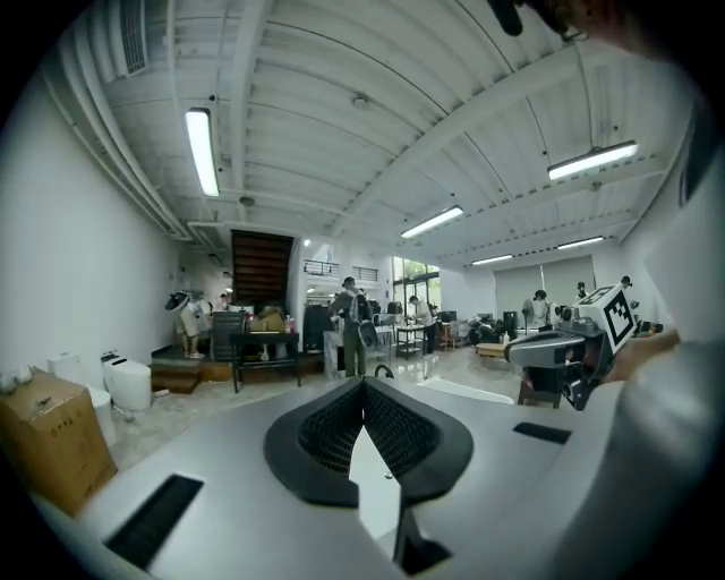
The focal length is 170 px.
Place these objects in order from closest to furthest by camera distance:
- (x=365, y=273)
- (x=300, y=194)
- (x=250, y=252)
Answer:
(x=300, y=194) < (x=250, y=252) < (x=365, y=273)

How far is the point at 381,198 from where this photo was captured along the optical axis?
260.2 cm

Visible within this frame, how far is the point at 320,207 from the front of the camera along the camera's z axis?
238.5cm

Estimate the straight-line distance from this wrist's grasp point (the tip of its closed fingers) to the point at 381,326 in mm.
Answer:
4226

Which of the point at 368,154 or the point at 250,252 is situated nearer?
the point at 368,154

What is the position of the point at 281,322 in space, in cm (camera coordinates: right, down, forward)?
(-139.2, 53.3, 280.4)

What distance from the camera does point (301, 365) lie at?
118.60 inches

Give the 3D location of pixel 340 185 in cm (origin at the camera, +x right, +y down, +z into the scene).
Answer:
(-30.9, -155.9, 226.2)

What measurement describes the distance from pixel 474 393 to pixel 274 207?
12.134 feet

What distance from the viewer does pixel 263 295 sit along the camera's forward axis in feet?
14.072

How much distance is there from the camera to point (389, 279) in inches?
205.18

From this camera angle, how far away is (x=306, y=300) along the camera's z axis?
3.764m

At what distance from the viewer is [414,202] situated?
2666 millimetres

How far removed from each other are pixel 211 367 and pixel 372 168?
12.782ft

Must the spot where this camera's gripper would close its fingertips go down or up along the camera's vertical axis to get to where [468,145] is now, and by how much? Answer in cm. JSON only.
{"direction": "up", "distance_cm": 172.2}

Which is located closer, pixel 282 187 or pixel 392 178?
pixel 392 178

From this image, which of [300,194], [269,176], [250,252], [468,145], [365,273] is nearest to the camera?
[468,145]

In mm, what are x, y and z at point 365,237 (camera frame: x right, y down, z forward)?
(94, -1357, 4151)

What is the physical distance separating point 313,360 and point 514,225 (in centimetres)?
523.3

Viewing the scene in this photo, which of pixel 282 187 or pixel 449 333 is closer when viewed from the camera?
pixel 282 187

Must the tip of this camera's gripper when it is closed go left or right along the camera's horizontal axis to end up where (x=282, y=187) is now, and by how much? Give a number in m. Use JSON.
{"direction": "left", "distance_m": 1.179}

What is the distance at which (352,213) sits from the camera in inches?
106.72

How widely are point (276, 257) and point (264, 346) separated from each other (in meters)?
2.251

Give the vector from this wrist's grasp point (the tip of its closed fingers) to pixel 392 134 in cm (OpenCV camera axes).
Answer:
(31.8, -171.9, 130.8)

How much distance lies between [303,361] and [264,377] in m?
0.758

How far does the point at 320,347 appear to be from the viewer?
3379mm

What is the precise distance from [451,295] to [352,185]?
19.437ft
